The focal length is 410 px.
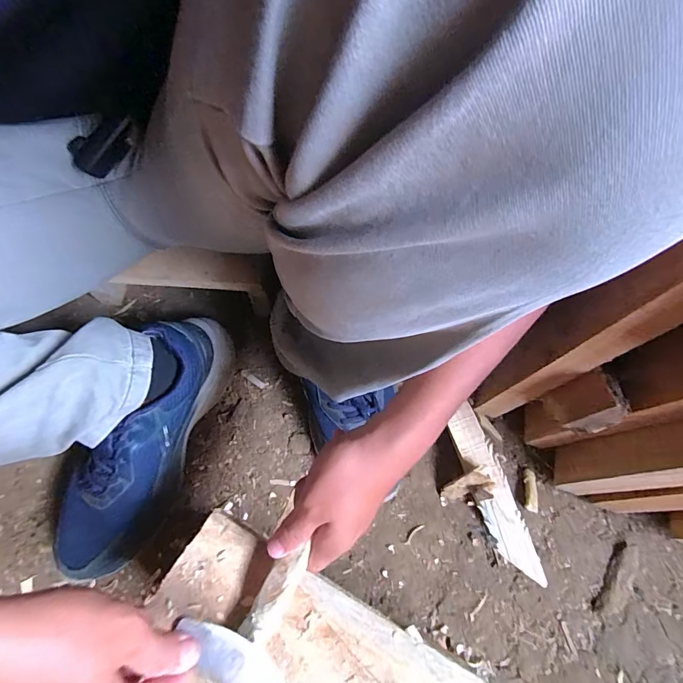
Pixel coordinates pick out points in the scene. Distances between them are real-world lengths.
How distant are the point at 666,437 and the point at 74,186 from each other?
0.524 meters

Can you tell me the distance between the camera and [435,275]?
0.121 meters

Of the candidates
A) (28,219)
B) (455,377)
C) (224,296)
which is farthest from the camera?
(224,296)

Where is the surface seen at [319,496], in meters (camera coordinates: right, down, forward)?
(-0.015, 0.104, 0.275)

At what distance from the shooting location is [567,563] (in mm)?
449

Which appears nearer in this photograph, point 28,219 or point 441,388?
point 441,388

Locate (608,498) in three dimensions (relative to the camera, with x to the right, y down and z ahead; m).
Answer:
(0.287, 0.169, 0.441)

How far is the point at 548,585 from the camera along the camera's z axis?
43.9 cm

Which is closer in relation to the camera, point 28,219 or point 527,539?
point 28,219

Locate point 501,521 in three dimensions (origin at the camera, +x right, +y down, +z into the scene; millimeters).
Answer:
(177, 200, 454)

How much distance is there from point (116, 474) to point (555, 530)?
1.566 feet

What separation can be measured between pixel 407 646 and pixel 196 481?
28.6 cm

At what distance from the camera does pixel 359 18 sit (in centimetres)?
6.9

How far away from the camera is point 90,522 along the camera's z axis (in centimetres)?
41.4

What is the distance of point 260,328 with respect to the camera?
54.6 cm

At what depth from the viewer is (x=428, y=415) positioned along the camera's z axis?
0.261 m

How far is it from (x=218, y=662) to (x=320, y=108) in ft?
1.079

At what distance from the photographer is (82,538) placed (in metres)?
0.409

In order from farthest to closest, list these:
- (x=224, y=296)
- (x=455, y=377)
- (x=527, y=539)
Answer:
(x=224, y=296) > (x=527, y=539) > (x=455, y=377)

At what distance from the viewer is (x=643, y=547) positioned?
458 millimetres

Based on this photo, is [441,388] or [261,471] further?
[261,471]

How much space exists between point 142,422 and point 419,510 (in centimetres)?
31.6

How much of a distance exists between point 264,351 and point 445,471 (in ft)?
0.894
